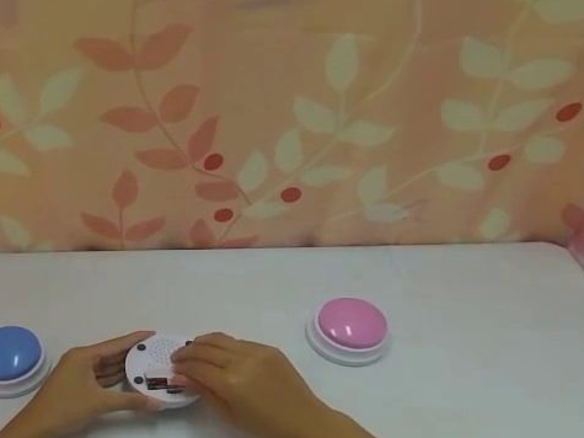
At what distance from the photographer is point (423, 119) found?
0.69 meters

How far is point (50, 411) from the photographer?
47.0cm

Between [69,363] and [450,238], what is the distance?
0.54m

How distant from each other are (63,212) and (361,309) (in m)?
0.38

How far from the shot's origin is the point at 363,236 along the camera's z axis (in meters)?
0.81

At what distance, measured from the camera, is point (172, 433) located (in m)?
0.54

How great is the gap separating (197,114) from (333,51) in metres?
0.14

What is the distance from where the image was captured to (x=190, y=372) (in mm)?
509

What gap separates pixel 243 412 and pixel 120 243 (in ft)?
1.16

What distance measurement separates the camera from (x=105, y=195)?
2.208 feet

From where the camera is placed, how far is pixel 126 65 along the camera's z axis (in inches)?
22.17

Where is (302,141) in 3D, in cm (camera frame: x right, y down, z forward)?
(0.8, -9.3, 67.5)

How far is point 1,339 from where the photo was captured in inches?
21.60

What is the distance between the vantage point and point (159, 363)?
0.55m

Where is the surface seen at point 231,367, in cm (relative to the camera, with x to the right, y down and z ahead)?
(-5.0, 14.2, 49.1)

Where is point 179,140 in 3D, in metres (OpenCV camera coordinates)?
(-0.121, -0.096, 0.633)
